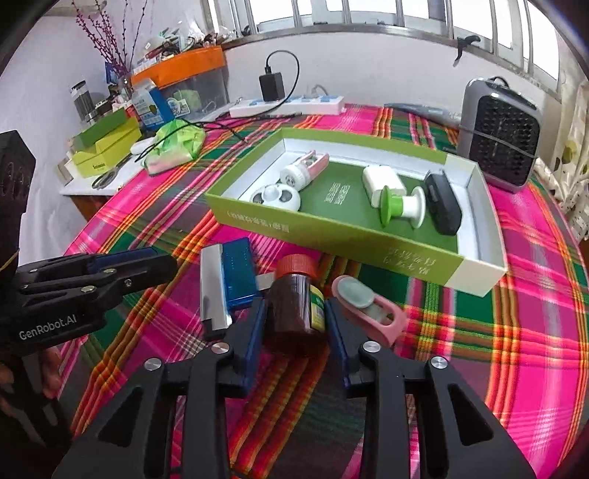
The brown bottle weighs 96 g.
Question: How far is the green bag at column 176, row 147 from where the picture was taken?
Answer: 299 millimeters

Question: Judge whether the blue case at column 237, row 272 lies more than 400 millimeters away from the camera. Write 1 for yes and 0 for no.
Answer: 0

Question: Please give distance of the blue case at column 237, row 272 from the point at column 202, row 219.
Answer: 96 millimeters

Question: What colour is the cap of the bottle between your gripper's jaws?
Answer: Orange-red

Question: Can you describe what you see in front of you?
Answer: A black gripper is around a brown bottle on a table with a bright plaid cloth, with a shallow box of small gadgets behind it and windows in the background.

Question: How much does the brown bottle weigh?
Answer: 96 g

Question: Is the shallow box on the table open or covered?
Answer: Open

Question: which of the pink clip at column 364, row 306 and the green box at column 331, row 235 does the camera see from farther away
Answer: the green box

